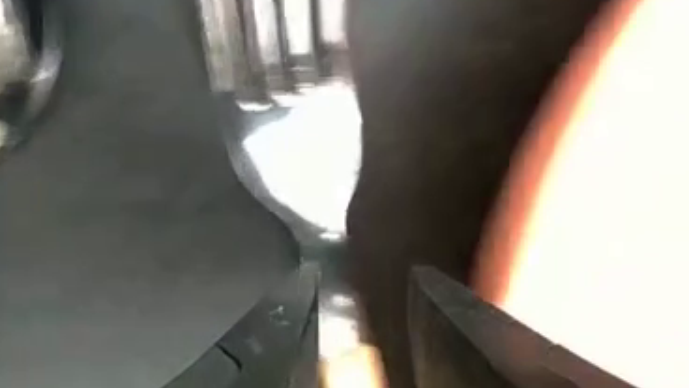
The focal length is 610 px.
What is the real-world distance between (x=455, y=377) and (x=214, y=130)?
5.9 centimetres

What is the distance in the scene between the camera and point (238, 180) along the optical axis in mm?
112

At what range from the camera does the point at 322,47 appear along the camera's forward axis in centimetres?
11.2

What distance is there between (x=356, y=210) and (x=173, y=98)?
1.66 inches

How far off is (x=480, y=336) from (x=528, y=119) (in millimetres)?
68

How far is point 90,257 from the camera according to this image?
105 mm

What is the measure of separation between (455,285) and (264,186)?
40 millimetres

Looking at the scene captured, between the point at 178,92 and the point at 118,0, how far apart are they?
0.70 inches

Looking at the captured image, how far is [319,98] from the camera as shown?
113 mm

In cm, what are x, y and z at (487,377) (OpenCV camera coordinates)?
(1.6, 2.1, 7.0)

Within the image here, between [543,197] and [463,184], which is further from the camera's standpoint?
[463,184]

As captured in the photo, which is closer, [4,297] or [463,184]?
[4,297]

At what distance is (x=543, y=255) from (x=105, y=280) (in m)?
0.079

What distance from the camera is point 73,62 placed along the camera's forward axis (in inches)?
3.81

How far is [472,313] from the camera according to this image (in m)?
0.084

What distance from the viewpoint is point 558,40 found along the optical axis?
129 mm

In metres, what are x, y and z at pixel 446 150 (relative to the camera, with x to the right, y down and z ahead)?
(0.021, -0.009, 0.127)

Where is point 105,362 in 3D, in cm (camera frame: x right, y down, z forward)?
(-4.5, 3.2, 11.1)

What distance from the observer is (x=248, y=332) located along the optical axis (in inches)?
3.02

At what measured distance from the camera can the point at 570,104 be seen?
0.363 feet
